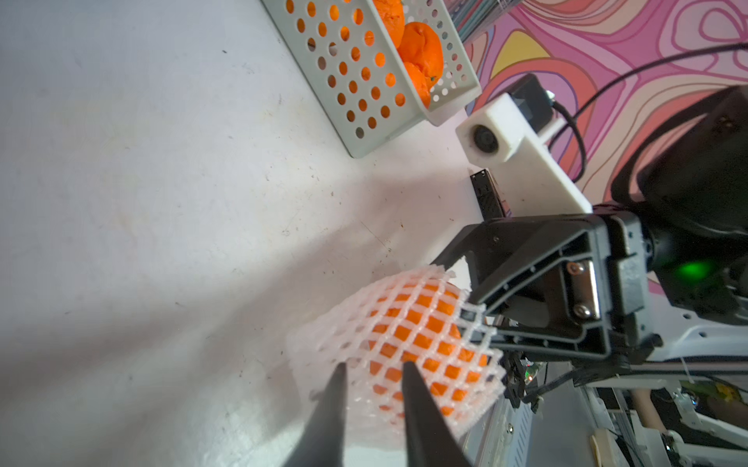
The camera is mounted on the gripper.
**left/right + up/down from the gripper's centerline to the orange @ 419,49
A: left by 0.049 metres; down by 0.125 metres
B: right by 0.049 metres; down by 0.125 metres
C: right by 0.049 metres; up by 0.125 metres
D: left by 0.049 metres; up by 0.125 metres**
C

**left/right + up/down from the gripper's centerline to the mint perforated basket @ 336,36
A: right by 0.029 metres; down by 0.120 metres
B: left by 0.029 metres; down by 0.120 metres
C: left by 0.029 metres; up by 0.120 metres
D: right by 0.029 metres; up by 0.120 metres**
C

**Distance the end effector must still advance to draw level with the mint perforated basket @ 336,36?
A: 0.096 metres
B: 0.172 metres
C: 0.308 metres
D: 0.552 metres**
B

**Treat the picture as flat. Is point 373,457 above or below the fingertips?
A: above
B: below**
B

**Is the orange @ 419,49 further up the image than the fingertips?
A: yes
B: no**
A

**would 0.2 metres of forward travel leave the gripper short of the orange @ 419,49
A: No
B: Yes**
B

